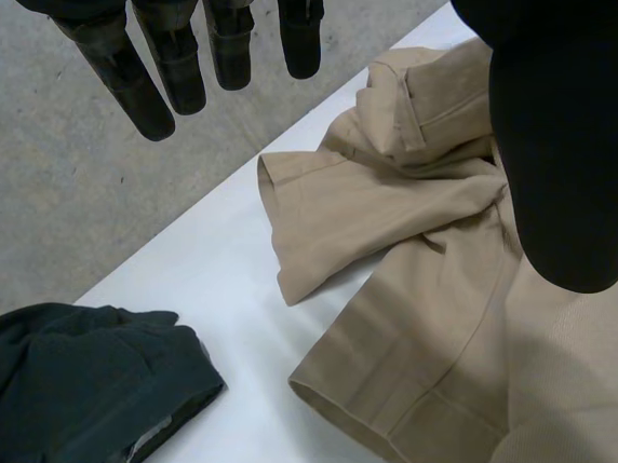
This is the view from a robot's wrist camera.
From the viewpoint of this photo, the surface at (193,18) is 0.64 metres away.
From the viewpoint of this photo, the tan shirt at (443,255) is 0.28 metres away.
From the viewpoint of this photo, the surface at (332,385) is 0.22 metres away.
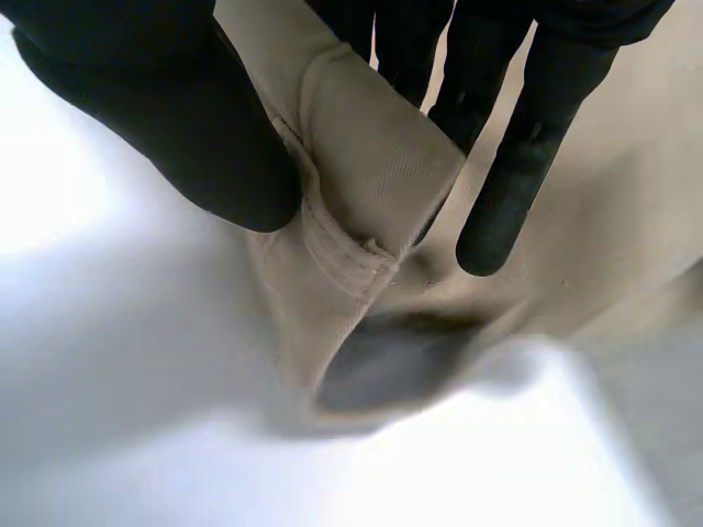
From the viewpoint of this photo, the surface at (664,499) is 0.47 metres away.
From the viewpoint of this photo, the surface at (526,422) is 0.36 metres away.
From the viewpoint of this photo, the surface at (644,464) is 0.48 metres away.
